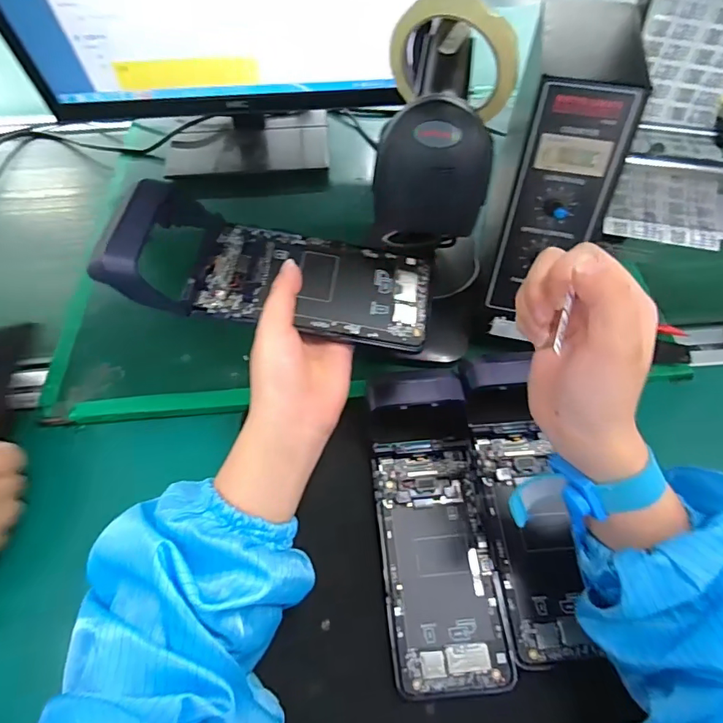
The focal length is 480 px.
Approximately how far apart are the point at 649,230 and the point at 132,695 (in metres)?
0.441

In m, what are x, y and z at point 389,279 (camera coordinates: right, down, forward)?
(0.020, -0.060, 0.340)

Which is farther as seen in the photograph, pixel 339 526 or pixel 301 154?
pixel 301 154

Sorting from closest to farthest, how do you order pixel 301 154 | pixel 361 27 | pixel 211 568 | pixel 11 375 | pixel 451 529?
pixel 211 568 → pixel 451 529 → pixel 11 375 → pixel 361 27 → pixel 301 154

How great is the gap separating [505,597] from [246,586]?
19.4 cm

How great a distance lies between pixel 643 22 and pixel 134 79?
0.491m

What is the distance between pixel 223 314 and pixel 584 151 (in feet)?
0.906

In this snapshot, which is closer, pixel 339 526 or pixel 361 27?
pixel 339 526

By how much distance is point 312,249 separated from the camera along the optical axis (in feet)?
1.135

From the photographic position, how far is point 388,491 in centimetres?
39.3

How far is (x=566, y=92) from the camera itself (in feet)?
1.072

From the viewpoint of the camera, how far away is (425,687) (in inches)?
13.15

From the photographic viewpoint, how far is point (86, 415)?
437 millimetres

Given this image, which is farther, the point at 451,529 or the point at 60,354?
the point at 60,354

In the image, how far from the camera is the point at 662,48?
361mm

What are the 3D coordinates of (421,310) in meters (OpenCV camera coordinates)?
(0.042, -0.037, 0.334)

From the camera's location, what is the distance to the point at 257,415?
300 millimetres

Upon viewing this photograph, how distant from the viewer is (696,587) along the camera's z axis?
24.6cm

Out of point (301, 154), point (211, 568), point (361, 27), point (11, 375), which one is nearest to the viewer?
point (211, 568)

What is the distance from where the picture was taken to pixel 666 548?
251 mm

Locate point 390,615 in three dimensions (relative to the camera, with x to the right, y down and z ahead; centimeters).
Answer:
(2.0, 17.6, 35.4)

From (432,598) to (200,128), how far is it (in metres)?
0.614

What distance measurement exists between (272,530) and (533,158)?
12.16 inches
